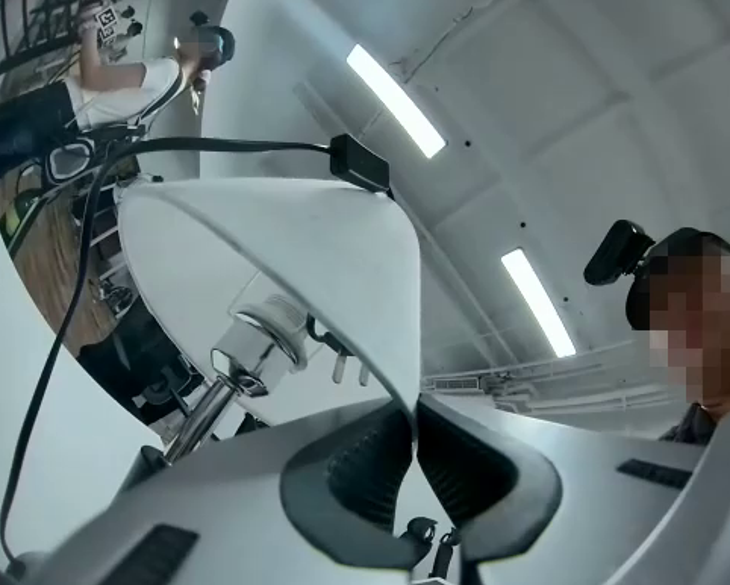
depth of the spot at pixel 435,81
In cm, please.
It's about 180.4 cm away.
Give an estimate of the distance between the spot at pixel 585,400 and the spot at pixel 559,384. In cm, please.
About 58.0 cm apart.
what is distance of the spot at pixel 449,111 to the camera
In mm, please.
Roughly 1920 mm.
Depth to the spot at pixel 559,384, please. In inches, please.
It's roughly 88.8 in from the lens.
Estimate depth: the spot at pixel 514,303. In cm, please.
Around 260.4 cm.
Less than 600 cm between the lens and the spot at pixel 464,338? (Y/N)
Y
